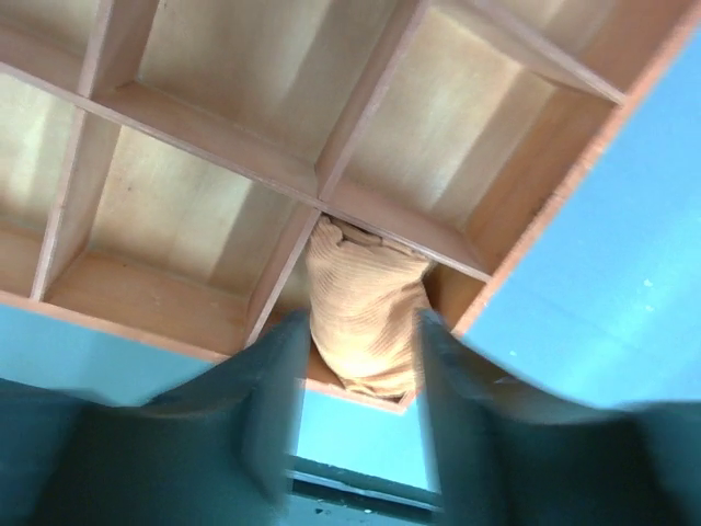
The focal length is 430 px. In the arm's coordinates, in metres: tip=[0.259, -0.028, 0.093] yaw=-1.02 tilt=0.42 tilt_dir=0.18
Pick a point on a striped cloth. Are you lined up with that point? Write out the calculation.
Striped cloth: pixel (366, 285)
Spot straight below the gripper: (347, 276)
Offset right in the image ≈ 0.009 m
Offset up in the image ≈ -0.005 m
Image right, in the arm's axes = (cos(yaw), sin(yaw)) = (cos(-1.02), sin(-1.02)) = (0.523, -0.852)
Image up, in the arm's axes = (-sin(yaw), cos(yaw)) = (0.852, 0.523)
Move = offset right × image right + offset up × image up = 0.009 × (0.523, -0.852) + (-0.005) × (0.852, 0.523) = (0.000, -0.010) m
Target = tip + move = (0.259, -0.028) + (0.000, -0.010) = (0.259, -0.038) m
Distance to move = √(0.000² + (-0.010)²) = 0.010 m
Lined up (within 0.02 m)? 0.010 < 0.02, so yes
